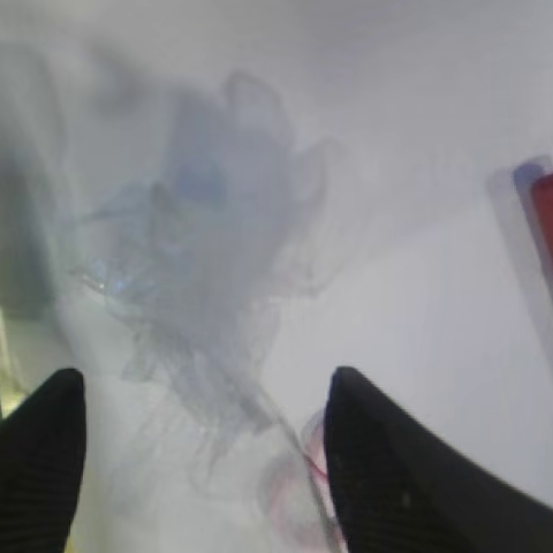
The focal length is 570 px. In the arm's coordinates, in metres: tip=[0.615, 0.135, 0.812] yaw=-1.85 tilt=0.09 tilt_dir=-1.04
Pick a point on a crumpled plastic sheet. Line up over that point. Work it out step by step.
Crumpled plastic sheet: at (196, 264)
Spot straight below the gripper: (196, 322)
Gap right in the picture ≈ 0.000 m
Gap up in the picture ≈ 0.018 m
Picture right, in the arm's axes = (cos(yaw), sin(yaw)) = (cos(-1.85), sin(-1.85)) = (-0.276, -0.961)
Picture up, in the arm's axes = (-sin(yaw), cos(yaw)) = (0.961, -0.276)
Move = gap right × picture right + gap up × picture up = 0.000 × (-0.276, -0.961) + 0.018 × (0.961, -0.276) = (0.017, -0.005) m
Target = tip + move = (0.615, 0.135) + (0.017, -0.005) = (0.632, 0.130) m
Distance to move = √(0.017² + (-0.005)²) = 0.018 m
Lined up to begin with (within 0.02 m)? 0.018 < 0.02, so yes
